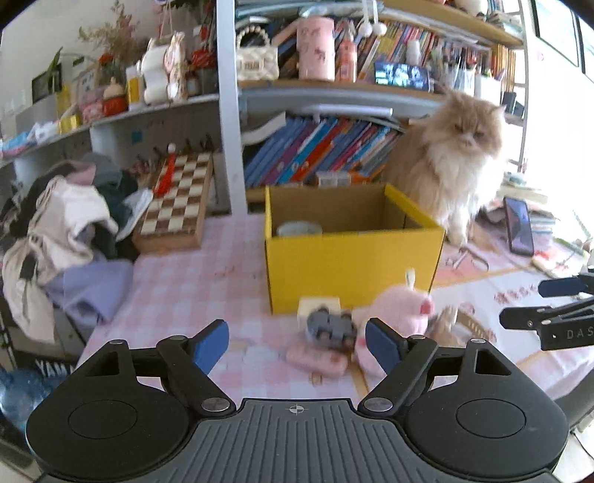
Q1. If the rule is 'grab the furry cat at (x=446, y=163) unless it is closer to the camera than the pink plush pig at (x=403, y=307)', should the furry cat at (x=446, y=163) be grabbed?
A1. Yes.

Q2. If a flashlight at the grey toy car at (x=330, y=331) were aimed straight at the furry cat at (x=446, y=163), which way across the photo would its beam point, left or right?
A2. Right.

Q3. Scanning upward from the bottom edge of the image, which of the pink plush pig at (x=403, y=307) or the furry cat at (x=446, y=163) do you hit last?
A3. The furry cat.

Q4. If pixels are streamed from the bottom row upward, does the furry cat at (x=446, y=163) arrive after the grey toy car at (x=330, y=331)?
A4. Yes.

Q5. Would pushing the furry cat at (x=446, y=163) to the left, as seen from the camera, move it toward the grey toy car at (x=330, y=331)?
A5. Yes.

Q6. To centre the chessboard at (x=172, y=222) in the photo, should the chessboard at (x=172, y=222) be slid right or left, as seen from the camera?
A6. Right.

